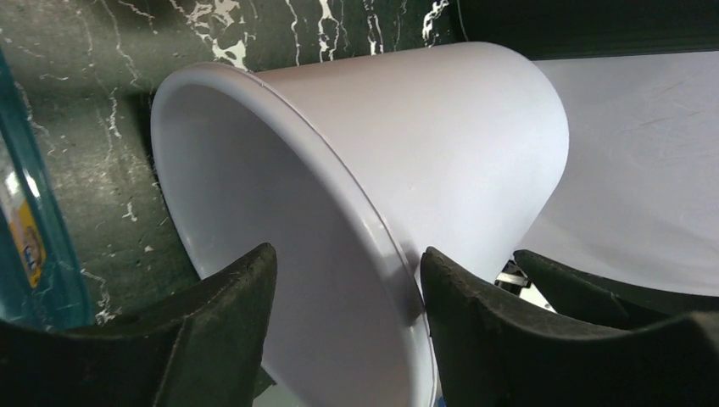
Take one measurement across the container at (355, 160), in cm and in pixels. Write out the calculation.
True size: about 25.6 cm
Edge pixels: (184, 245), (533, 218)
Size in pixels = sqrt((533 - 184)^2 + (245 - 218)^2) = 350 px
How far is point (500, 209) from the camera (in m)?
0.192
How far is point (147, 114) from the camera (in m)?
0.269
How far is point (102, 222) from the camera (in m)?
0.271
